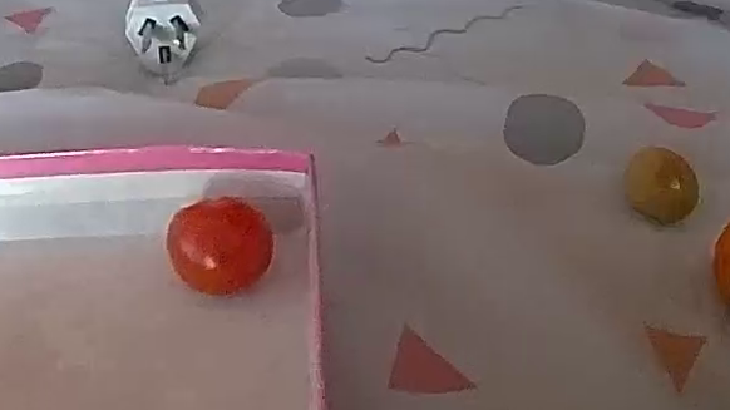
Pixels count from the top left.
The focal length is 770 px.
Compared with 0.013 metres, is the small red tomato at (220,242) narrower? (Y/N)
N.

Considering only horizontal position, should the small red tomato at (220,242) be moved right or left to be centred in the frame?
Right.

